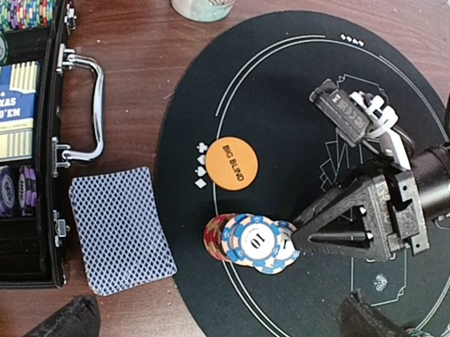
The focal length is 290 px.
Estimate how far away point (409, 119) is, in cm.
34.4
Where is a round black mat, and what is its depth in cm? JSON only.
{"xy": [277, 63], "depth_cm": 31.1}
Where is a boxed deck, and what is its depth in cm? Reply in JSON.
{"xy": [3, 115], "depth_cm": 20.3}
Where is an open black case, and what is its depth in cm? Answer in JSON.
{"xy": [17, 272], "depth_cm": 19.0}
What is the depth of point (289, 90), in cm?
30.3
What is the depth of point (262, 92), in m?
0.294
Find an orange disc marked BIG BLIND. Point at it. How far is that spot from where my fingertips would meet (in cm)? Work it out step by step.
Where the fingertips would meet: at (218, 315), depth ≈ 9.3 cm
Orange disc marked BIG BLIND: at (227, 164), depth ≈ 26.0 cm
Forward = object depth - fingertip depth = 26.0 - 9.3 = 16.7 cm
Right of the fingertips ≈ 0.9 cm
Down from the fingertips ≈ -5.4 cm
Distance = sqrt(forward^2 + right^2 + down^2) = sqrt(16.7^2 + 0.9^2 + (-5.4)^2) = 17.6 cm
